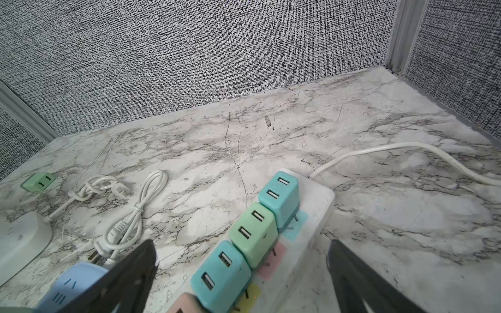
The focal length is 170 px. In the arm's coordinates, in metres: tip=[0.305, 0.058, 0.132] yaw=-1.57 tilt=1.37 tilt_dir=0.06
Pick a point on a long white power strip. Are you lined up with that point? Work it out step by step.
Long white power strip: at (277, 274)
Going straight down, the gripper lands at: (273, 302)
Offset right in the picture ≈ 0.007 m
Offset up in the picture ≈ 0.019 m
Picture right, in the arm's axes = (cos(yaw), sin(yaw)) = (cos(-1.57), sin(-1.57)) = (0.001, -1.000)
Picture up, in the arm's axes = (-sin(yaw), cos(yaw)) = (1.000, 0.001)
Move = offset right × picture right + offset up × picture up = 0.007 × (0.001, -1.000) + 0.019 × (1.000, 0.001) = (0.019, -0.007) m
Goal = tip + move = (0.305, 0.058) + (0.019, -0.007) = (0.324, 0.051) m
Length of the move = √(0.019² + (-0.007)²) = 0.02025 m
Lined up (within 0.02 m)? 0.02025 ≥ 0.02, so no
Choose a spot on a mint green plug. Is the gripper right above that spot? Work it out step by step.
Mint green plug: at (253, 233)
Going straight down, the gripper lands at: (273, 302)
Offset right in the picture ≈ -0.005 m
Offset up in the picture ≈ 0.035 m
Picture right, in the arm's axes = (cos(yaw), sin(yaw)) = (cos(-1.57), sin(-1.57)) = (0.001, -1.000)
Picture up, in the arm's axes = (-sin(yaw), cos(yaw)) = (1.000, 0.001)
Move = offset right × picture right + offset up × picture up = -0.005 × (0.001, -1.000) + 0.035 × (1.000, 0.001) = (0.035, 0.005) m
Goal = tip + move = (0.305, 0.058) + (0.035, 0.005) = (0.340, 0.063) m
Length of the move = √(0.035² + 0.005²) = 0.035 m
Lined up (within 0.02 m)? 0.035 ≥ 0.02, so no
